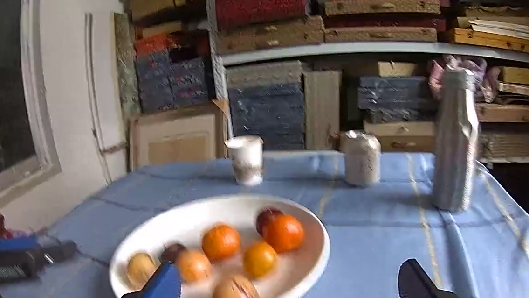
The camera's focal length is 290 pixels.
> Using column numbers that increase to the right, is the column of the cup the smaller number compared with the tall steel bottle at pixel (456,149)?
Yes.
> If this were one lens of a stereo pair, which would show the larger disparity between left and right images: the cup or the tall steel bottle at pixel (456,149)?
The tall steel bottle.
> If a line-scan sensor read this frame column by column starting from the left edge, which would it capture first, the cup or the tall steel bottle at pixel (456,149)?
The cup.
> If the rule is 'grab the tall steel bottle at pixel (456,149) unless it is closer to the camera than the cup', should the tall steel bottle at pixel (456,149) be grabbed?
No.
